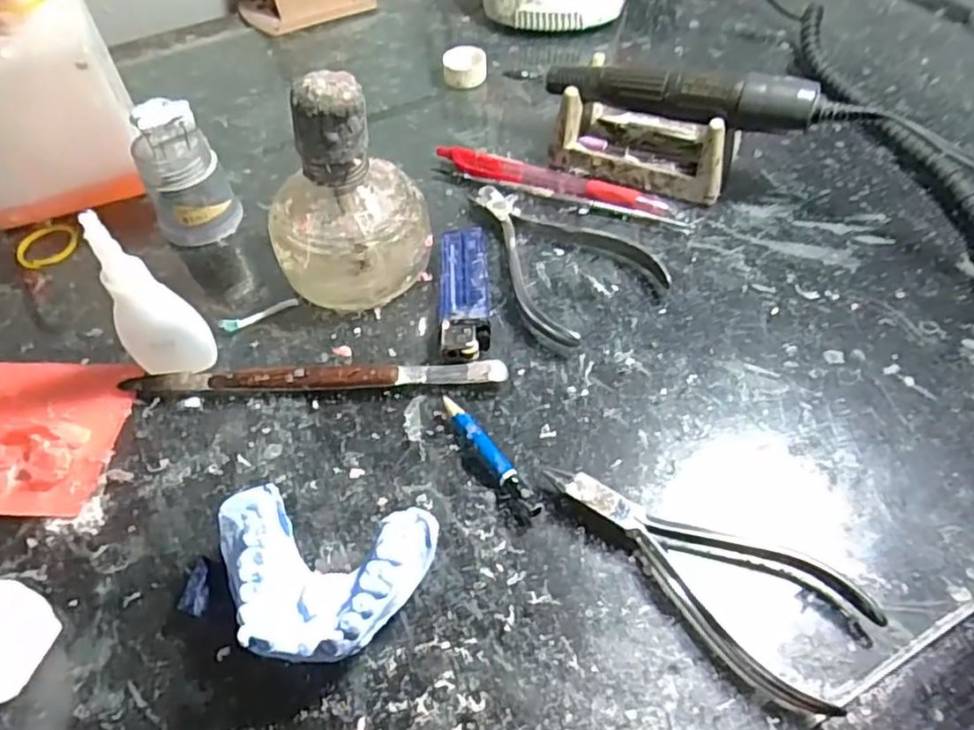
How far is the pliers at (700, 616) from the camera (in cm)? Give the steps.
Edges: (545, 471), (843, 712)
Physical size parallel to the image plane ≈ 14.0 cm
Size in the image = √((843 - 545)² + (712 - 471)²) = 383 px
Focal length ≈ 660 px
Depth = focal length · physical size / size in the image = 660 · 14.0 / 383 = 24.1 cm
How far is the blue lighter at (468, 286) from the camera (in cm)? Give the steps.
Edges: (464, 228), (464, 360)
Physical size parallel to the image plane ≈ 6.5 cm
Size in the image = 360 - 228 = 132 px
Depth = focal length · physical size / size in the image = 660 · 6.5 / 132 = 32.5 cm
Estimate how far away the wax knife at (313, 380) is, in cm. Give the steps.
Edges: (120, 385), (509, 373)
Physical size parallel to the image plane ≈ 17.6 cm
Size in the image = √((509 - 120)² + (385 - 373)²) = 389 px
Depth = focal length · physical size / size in the image = 660 · 17.6 / 389 = 29.9 cm
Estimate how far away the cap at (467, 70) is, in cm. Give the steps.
Edges: (464, 45), (464, 90)
Physical size parallel to the image plane ≈ 3.1 cm
Size in the image = 90 - 45 = 45 px
Depth = focal length · physical size / size in the image = 660 · 3.1 / 45 = 45.5 cm
